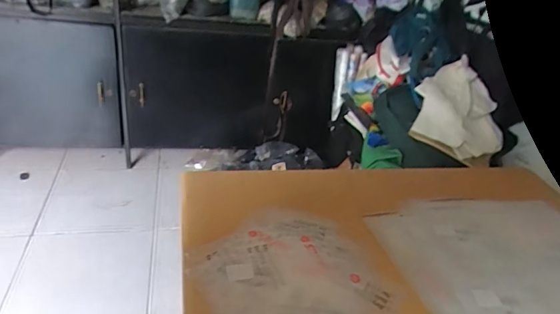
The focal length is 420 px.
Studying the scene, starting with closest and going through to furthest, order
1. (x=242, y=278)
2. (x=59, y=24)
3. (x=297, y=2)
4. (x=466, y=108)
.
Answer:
(x=242, y=278)
(x=466, y=108)
(x=59, y=24)
(x=297, y=2)

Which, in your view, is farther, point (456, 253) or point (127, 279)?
point (127, 279)

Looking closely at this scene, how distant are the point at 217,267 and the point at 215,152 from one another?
1472mm

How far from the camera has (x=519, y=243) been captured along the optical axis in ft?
1.79

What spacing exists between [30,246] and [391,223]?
1387mm

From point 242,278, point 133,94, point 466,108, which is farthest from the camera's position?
point 133,94

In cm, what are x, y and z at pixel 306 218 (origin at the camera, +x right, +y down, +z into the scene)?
(3.4, 7.9, 54.2)

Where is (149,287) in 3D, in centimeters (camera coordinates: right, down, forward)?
(-48.4, 48.1, 156.5)

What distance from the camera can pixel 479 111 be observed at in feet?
3.86

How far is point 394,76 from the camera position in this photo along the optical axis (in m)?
1.43

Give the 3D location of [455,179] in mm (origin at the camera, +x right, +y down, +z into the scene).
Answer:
(272, 36, 655)

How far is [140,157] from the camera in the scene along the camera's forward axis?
1.93 metres

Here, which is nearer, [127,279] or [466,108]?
[466,108]

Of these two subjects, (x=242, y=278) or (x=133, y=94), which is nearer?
(x=242, y=278)

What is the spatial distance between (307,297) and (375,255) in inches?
4.39

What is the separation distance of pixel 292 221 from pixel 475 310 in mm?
224

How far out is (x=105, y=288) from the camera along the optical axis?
154.5cm

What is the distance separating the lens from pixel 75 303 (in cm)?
153.7

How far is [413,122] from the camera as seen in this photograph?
3.999 ft

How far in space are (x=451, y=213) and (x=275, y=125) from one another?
1280 mm

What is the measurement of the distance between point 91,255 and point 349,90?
3.592 feet

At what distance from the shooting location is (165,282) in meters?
1.56

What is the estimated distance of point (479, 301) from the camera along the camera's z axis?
0.45 m
